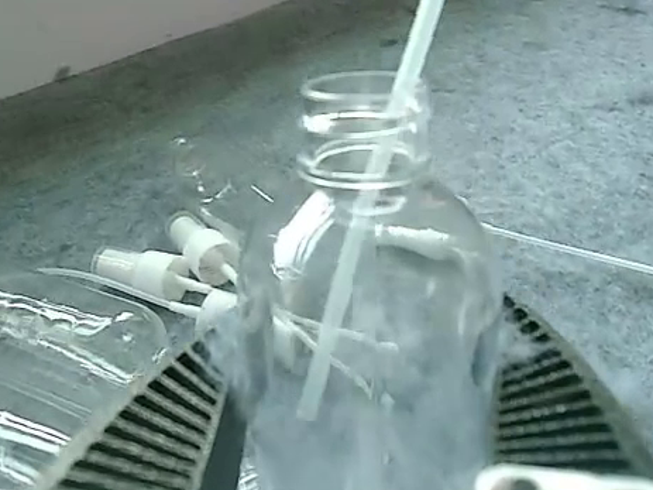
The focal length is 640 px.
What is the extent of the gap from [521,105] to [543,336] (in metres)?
0.359

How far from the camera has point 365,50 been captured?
1.651 feet

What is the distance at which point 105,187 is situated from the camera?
0.362 m

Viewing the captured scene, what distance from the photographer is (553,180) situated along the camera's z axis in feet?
1.202

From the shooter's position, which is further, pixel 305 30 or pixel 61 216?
pixel 305 30

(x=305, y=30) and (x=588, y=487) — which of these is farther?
(x=305, y=30)

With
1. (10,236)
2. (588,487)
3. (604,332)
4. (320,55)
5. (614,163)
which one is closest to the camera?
(588,487)

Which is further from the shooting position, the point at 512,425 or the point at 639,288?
the point at 639,288

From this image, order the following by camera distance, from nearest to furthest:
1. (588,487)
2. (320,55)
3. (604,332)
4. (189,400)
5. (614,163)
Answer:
(588,487) < (189,400) < (604,332) < (614,163) < (320,55)

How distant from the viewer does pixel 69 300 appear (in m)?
0.294

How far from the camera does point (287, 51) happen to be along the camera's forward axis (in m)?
0.502

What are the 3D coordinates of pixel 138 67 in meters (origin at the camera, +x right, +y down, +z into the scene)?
(-0.144, -0.136, 0.479)

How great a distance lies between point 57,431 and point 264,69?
1.032ft

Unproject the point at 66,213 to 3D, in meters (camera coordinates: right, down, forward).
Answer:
(-0.142, -0.017, 0.344)

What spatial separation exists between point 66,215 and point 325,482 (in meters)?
0.276

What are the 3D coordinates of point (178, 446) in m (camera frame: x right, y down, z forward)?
(-0.021, 0.029, 0.093)

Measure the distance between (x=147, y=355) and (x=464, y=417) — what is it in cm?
18.9

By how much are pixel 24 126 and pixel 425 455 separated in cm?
39.0

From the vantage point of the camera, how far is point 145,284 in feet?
0.921

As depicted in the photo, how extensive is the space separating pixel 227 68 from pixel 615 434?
436mm

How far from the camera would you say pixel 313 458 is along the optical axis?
0.112 metres

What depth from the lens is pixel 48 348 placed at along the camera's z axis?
273mm

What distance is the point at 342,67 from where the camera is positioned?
48.1cm
